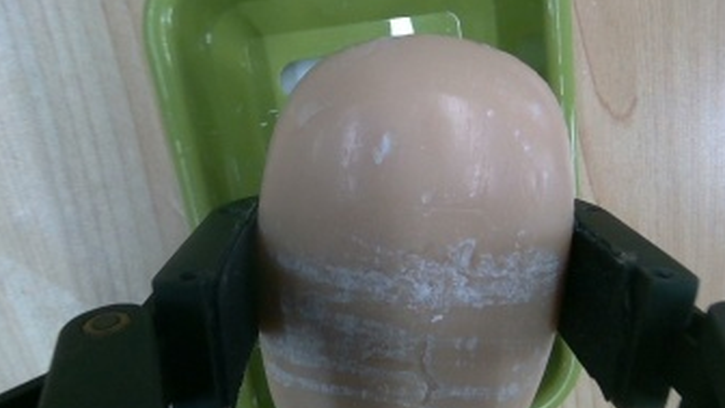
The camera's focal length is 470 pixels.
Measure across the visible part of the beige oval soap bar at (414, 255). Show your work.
Actual size ≈ 4.9 cm
Opposite edges: (262, 255), (566, 255)
Size in the image = 566 − 262 = 304 px
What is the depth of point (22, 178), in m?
0.13
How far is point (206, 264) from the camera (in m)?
0.07
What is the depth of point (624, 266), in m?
0.07
